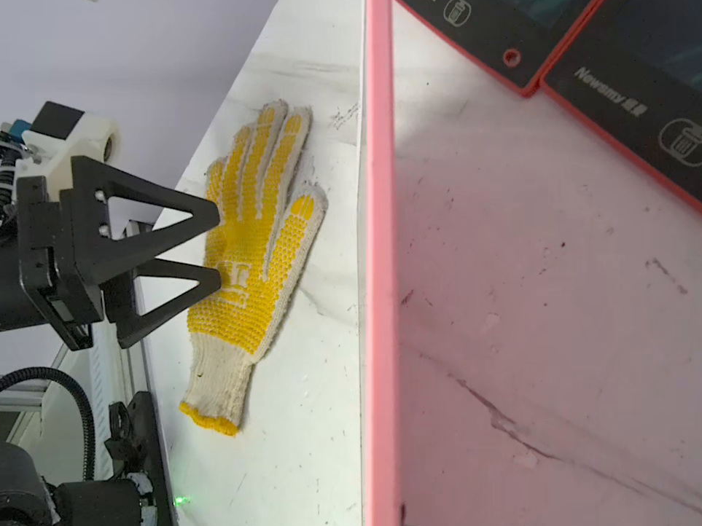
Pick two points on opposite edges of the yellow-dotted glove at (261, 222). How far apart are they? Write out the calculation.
Real size ≈ 23.4 cm
Opposite edges: (232, 435), (278, 100)
Apparent size = √((278 − 232)² + (435 − 100)²) = 338 px
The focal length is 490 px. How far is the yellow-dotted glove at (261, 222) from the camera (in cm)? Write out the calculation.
Depth = focal length × real size ÷ apparent size = 490 × 23.4 ÷ 338 = 33.9 cm
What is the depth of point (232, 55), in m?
0.481
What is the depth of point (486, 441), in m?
0.212
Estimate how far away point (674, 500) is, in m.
0.163
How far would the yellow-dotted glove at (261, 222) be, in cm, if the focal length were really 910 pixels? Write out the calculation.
Depth = focal length × real size ÷ apparent size = 910 × 23.4 ÷ 338 = 63.0 cm
